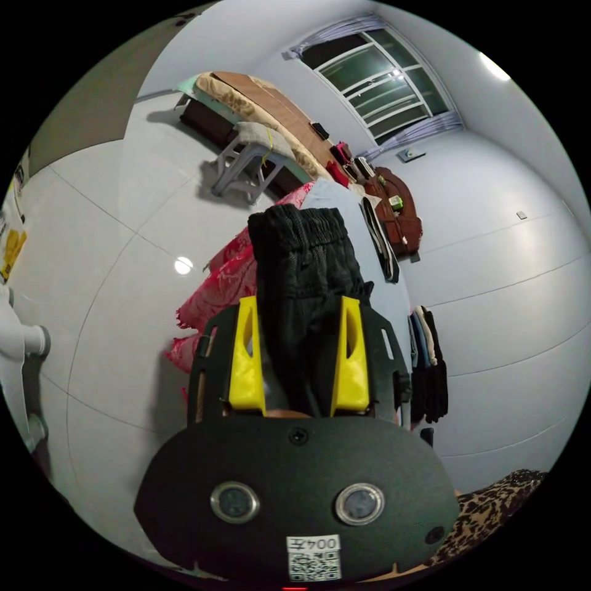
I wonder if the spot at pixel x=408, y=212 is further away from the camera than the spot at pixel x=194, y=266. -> Yes
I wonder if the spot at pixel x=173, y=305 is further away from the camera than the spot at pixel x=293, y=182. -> No
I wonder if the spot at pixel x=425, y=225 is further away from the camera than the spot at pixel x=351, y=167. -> No
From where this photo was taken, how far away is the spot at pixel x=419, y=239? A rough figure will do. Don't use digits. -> Five feet
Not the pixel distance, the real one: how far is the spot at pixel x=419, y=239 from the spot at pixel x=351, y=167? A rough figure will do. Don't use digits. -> Five feet
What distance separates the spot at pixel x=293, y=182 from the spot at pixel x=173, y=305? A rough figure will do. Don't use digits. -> Five feet
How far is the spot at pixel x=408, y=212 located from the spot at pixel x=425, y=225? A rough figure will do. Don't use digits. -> One foot
